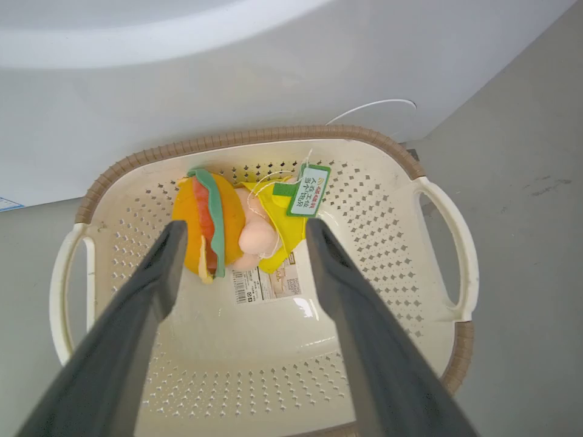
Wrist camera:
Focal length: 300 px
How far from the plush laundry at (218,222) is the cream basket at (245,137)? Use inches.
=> 3.2 in
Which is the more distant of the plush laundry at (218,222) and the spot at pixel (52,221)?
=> the spot at pixel (52,221)
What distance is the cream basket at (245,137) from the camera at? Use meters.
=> 0.265 m
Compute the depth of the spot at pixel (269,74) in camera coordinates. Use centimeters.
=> 21.6 cm
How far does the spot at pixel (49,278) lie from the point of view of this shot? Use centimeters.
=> 35.0 cm
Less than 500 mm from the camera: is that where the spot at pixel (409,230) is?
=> yes
